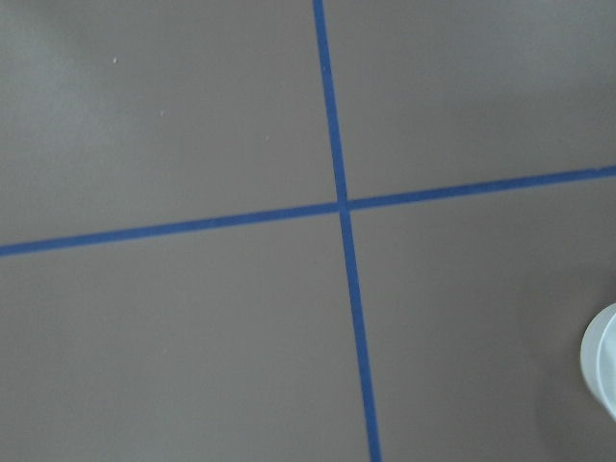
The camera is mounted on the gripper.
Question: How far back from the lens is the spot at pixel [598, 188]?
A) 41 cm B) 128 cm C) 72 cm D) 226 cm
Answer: A

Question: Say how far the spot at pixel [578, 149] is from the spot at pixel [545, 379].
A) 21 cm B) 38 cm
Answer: A

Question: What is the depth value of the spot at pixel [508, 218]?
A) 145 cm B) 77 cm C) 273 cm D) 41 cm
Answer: D

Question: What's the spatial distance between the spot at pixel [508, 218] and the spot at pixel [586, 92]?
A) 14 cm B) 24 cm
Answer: A

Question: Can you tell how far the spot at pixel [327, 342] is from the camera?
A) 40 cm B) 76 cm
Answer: A

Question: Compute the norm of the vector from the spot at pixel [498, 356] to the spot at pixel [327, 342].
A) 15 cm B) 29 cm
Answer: A

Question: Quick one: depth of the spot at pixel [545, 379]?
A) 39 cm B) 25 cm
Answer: A

